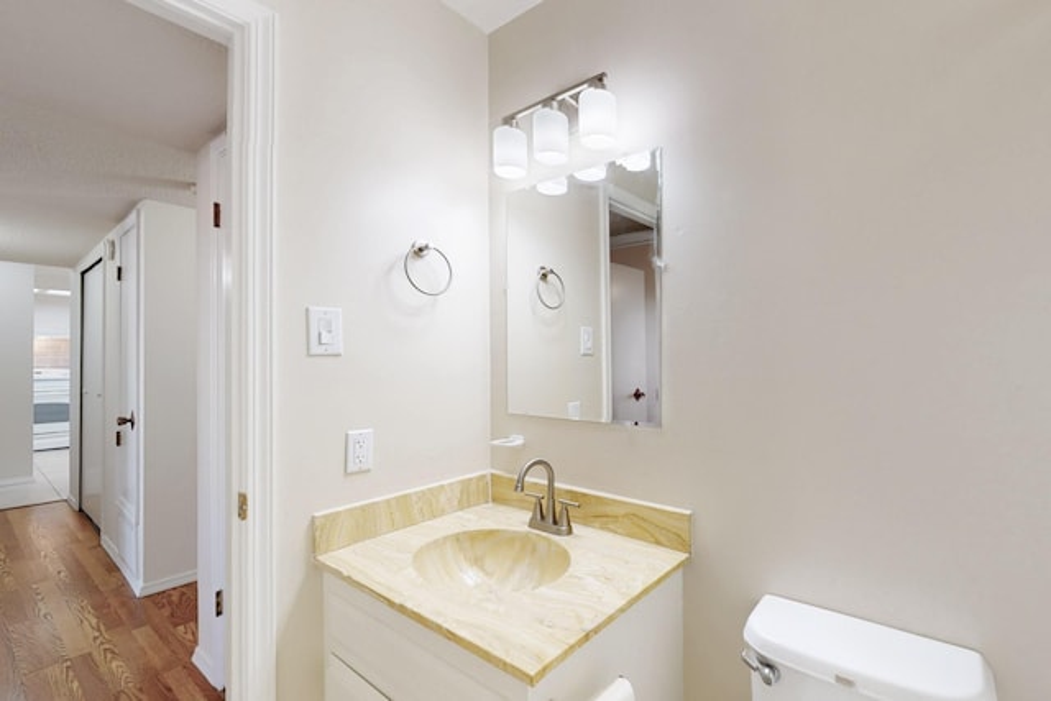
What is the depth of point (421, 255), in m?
1.444
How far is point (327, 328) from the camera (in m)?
1.230
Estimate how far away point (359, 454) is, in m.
1.303
